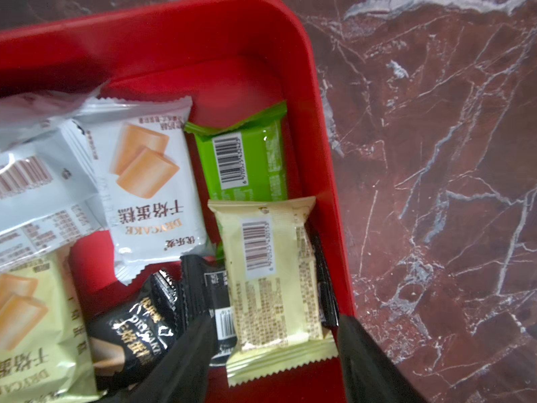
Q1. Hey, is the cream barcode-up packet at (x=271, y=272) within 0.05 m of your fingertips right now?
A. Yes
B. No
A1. A

